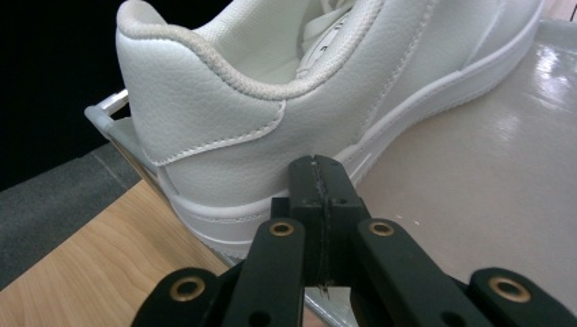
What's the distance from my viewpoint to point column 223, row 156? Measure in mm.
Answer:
Depth: 86 mm.
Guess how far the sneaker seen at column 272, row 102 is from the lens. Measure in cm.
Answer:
Estimated at 7.9 cm.
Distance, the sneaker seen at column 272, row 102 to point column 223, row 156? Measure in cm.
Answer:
2.1 cm
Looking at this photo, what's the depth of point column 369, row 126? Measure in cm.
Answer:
It's about 12.9 cm away.
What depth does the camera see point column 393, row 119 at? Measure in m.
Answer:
Around 0.141 m.
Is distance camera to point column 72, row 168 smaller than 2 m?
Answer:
yep
